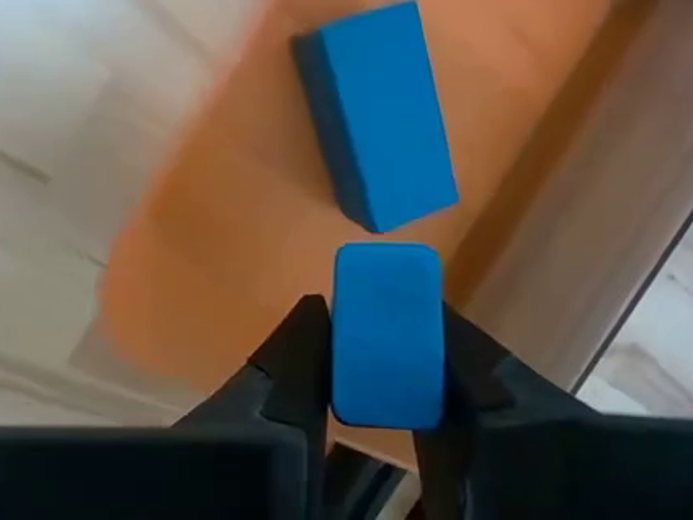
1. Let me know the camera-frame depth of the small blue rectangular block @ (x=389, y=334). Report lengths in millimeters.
roughly 74 millimeters
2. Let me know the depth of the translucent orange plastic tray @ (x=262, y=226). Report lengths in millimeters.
roughly 175 millimeters
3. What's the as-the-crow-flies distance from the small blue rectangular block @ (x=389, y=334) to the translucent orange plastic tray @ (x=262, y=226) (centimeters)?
roughly 10.6 centimeters
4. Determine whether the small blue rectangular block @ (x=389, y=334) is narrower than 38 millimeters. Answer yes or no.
yes
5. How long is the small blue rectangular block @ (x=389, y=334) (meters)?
roughly 0.025 meters
